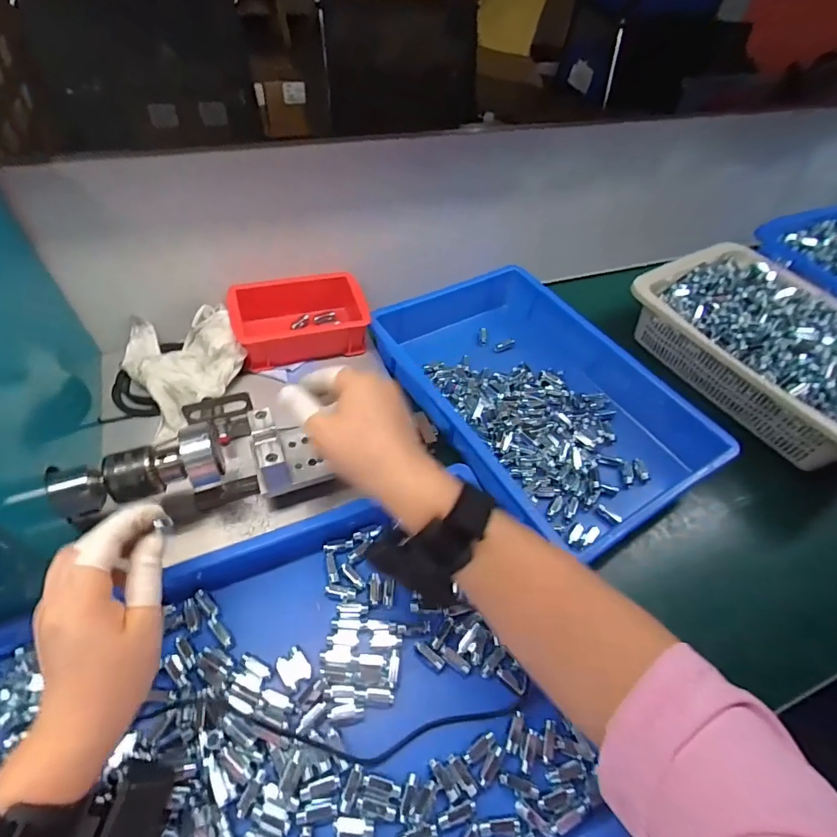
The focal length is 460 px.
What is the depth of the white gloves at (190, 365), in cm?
49.9
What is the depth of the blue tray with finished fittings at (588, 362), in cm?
53.7
